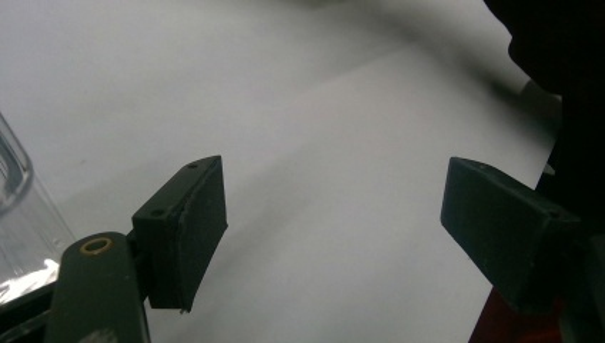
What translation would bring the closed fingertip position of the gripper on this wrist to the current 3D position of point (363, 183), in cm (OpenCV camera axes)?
(2.7, 0.1, 7.5)

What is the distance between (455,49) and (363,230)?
0.24 meters

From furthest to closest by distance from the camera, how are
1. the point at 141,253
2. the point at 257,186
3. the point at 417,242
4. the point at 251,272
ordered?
the point at 417,242 > the point at 257,186 > the point at 251,272 > the point at 141,253

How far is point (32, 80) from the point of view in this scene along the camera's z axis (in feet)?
0.47

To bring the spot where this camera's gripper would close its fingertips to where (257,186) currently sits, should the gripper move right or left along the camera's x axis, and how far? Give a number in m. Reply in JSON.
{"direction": "left", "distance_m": 0.033}

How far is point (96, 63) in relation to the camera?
15.8 centimetres

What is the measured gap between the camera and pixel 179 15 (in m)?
0.20

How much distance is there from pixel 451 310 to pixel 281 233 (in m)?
0.10

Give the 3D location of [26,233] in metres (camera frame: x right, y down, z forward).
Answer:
(-0.101, 0.023, 0.112)

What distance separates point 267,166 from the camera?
168 millimetres

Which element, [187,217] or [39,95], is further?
[39,95]

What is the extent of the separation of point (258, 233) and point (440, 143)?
16.0cm

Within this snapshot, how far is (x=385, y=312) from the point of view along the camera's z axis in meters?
0.15

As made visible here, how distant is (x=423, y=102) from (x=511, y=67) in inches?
6.62

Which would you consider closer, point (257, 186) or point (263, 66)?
point (257, 186)

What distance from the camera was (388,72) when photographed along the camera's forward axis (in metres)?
0.25

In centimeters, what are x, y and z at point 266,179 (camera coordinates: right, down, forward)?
(-1.8, 0.4, 16.4)

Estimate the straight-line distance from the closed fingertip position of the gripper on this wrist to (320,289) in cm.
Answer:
6.0

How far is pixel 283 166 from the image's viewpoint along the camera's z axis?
0.562 ft

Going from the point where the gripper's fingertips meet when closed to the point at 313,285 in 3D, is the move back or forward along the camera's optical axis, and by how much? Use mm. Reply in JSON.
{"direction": "forward", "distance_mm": 34}

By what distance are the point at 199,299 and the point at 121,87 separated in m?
0.11

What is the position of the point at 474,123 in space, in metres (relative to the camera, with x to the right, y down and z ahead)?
(0.148, -0.040, 0.261)

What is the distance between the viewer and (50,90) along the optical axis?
0.14m

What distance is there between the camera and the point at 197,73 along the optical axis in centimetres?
17.9

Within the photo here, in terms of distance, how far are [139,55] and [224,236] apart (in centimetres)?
11.3

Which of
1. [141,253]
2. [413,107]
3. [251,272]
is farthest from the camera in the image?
[413,107]

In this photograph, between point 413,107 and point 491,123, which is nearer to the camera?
point 413,107
